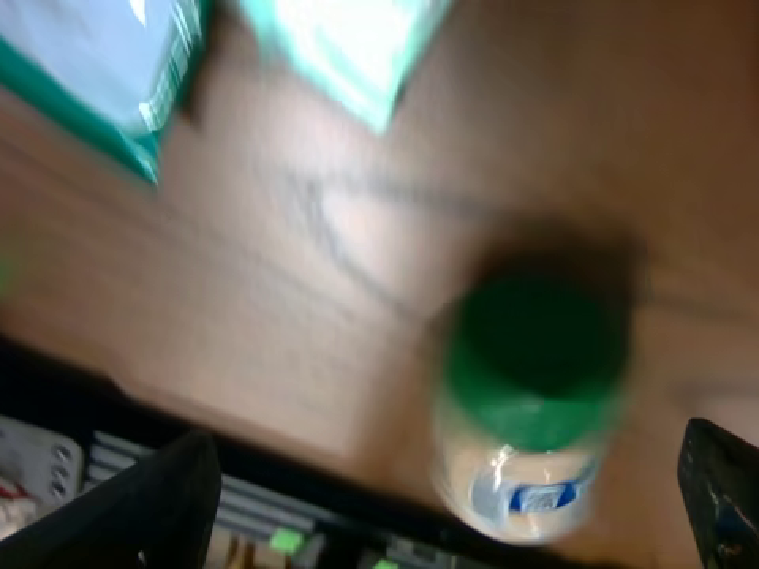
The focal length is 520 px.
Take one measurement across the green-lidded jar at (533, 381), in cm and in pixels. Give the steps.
Real size ≈ 10.4 cm
Edges: (496, 538), (558, 279)
Apparent size = √((558 - 496)² + (538 - 279)²) = 266 px
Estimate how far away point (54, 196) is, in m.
0.20
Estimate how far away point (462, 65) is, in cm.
16.1
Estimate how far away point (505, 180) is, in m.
0.18
